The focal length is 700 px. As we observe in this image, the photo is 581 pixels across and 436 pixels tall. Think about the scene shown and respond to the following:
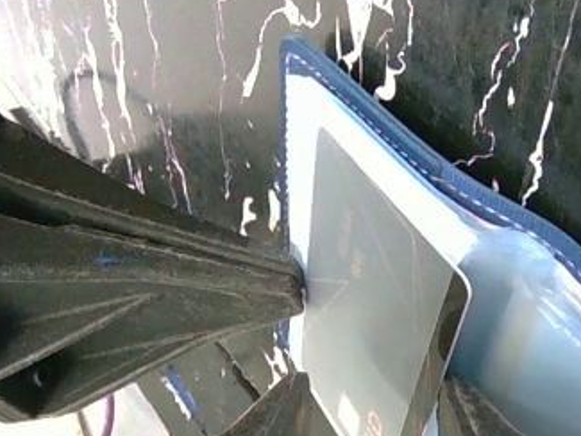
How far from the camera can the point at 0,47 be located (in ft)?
1.66

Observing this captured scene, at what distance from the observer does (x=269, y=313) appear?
181mm

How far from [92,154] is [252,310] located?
0.23m

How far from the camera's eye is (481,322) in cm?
12.0

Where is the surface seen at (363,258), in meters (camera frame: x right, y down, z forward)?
(0.016, 0.009, 0.148)

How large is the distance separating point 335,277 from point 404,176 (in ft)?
0.14

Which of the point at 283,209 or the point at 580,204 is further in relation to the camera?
the point at 283,209

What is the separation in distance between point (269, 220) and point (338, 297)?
0.192ft

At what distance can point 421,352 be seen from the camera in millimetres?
137

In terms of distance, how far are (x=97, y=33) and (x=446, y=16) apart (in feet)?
0.71

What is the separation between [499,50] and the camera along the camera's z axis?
11.9 cm

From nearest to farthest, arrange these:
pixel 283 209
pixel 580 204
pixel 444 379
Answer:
pixel 580 204, pixel 444 379, pixel 283 209

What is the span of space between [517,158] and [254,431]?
0.07m

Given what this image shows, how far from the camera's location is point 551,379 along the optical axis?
11.0cm

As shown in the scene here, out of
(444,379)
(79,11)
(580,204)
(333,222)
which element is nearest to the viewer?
(580,204)

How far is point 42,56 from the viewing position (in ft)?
1.35

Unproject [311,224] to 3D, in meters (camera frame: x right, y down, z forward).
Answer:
(0.005, 0.002, 0.169)

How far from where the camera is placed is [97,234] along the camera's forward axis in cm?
17.1

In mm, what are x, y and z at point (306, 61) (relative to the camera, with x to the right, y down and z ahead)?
(4, -34, 161)

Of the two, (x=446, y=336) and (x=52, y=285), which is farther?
(x=52, y=285)

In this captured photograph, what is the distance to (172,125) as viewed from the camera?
268 mm

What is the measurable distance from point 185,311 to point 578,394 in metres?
0.10
